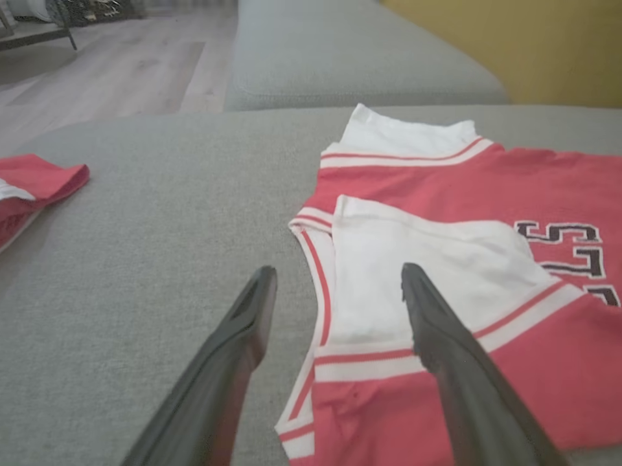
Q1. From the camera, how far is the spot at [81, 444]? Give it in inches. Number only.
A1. 6

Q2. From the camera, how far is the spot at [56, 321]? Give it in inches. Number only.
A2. 7

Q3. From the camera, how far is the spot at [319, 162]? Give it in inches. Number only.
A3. 11

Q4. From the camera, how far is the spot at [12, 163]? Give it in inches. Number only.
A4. 11

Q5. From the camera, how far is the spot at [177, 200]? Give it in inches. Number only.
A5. 10

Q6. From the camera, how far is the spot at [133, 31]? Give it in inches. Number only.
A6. 90

